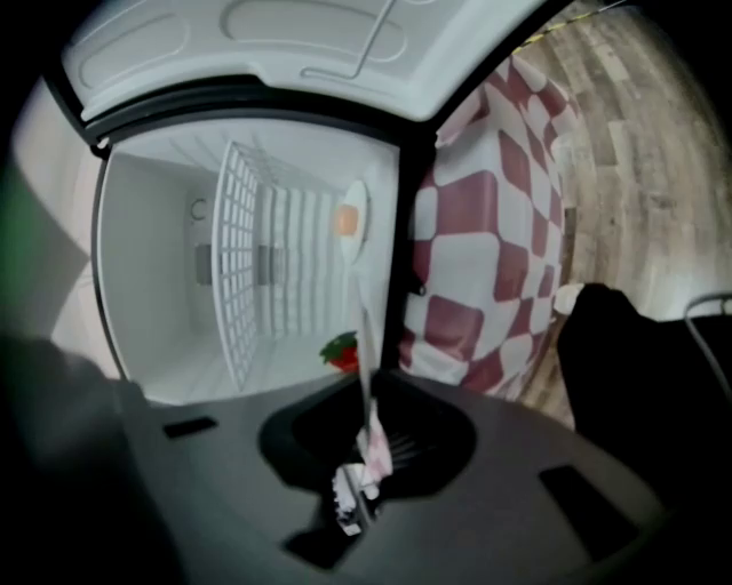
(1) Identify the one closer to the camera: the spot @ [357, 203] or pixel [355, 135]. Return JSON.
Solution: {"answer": "pixel [355, 135]"}
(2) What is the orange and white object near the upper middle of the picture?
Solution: A toy fried egg
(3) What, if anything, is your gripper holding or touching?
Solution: Nothing clearly visible
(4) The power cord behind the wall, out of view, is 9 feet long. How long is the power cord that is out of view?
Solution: The power cord is 9 feet long.
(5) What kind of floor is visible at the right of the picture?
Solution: The floor has a wood-plank look.
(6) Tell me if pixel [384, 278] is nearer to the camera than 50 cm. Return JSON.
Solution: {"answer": true}
